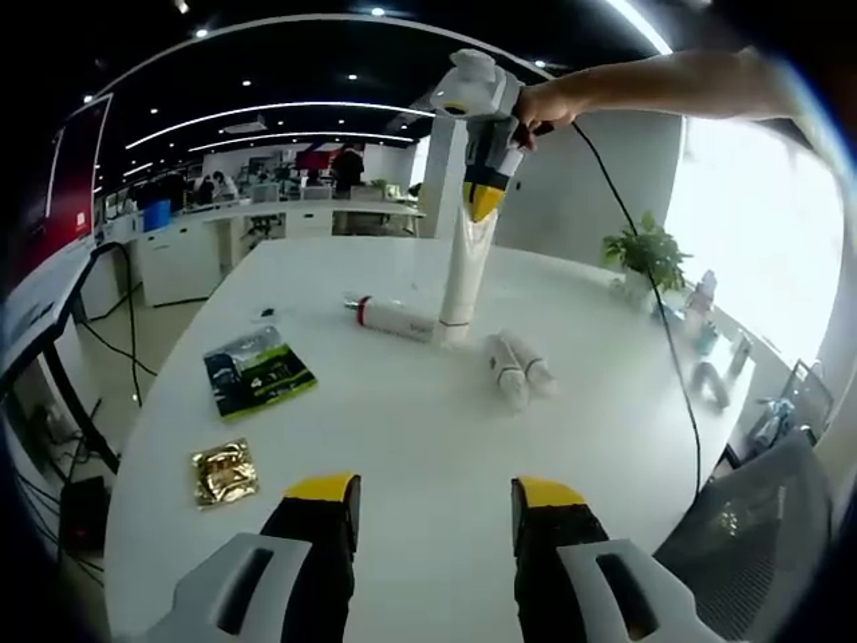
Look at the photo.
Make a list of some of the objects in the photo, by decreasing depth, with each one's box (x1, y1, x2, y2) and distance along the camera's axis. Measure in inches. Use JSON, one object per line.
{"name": "gray mesh chair", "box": [250, 182, 280, 204], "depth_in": 128.5}
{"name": "gray mesh chair", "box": [301, 186, 333, 200], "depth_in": 121.5}
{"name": "gray mesh chair", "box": [347, 185, 388, 236], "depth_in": 118.9}
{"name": "white desk", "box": [138, 200, 424, 268], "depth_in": 76.3}
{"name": "green potted plant", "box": [603, 212, 690, 303], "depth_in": 30.7}
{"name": "white cylindrical bottle", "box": [345, 296, 435, 343], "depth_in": 15.7}
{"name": "white tube", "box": [499, 330, 557, 397], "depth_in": 13.9}
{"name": "white tube", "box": [486, 335, 529, 411], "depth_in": 12.7}
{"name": "white tube", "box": [434, 206, 497, 346], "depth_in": 12.4}
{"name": "white desk", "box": [106, 237, 695, 643], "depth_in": 9.9}
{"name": "gold foil packet", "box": [191, 438, 258, 508], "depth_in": 6.9}

